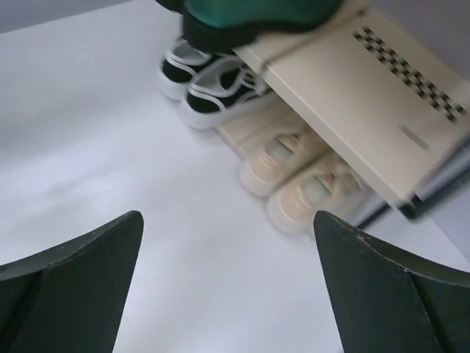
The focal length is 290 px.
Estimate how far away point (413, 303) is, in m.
0.069
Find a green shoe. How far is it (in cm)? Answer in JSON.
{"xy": [217, 26], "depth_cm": 31.9}
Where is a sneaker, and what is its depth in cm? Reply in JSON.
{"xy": [228, 91], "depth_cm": 50.0}
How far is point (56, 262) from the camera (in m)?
0.081
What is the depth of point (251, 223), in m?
0.516
